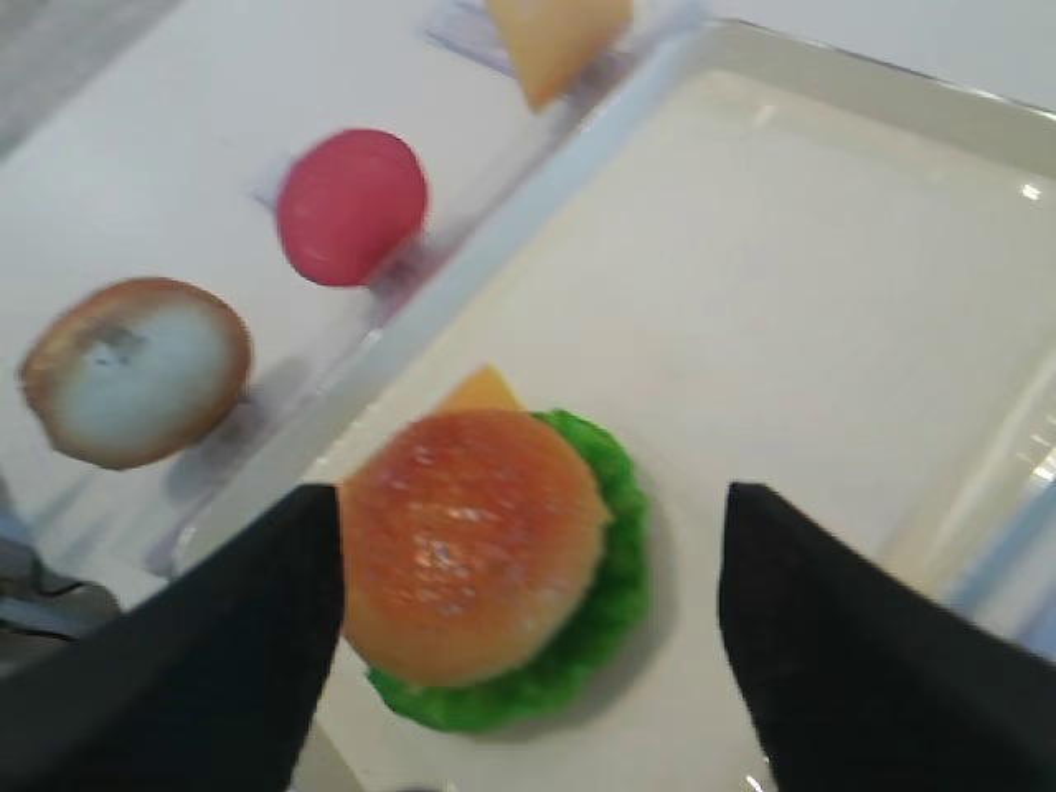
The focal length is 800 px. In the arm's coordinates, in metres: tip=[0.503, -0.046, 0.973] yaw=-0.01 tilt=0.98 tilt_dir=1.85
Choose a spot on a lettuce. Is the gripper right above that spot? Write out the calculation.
Lettuce: at (540, 688)
Spot straight below the gripper: (738, 712)
Error right in the image ≈ -0.059 m
Error up in the image ≈ 0.006 m
Image right, in the arm's axes = (cos(yaw), sin(yaw)) = (cos(-0.01), sin(-0.01)) = (1.000, -0.010)
Image up, in the arm's axes = (-sin(yaw), cos(yaw)) = (0.010, 1.000)
Move = error right × image right + error up × image up = -0.059 × (1.000, -0.010) + 0.006 × (0.010, 1.000) = (-0.059, 0.007) m
Goal = tip + move = (0.503, -0.046) + (-0.059, 0.007) = (0.444, -0.039) m
Length of the move = √((-0.059)² + 0.007²) = 0.059 m
Lined up (within 0.02 m)? 0.059 ≥ 0.02, so no
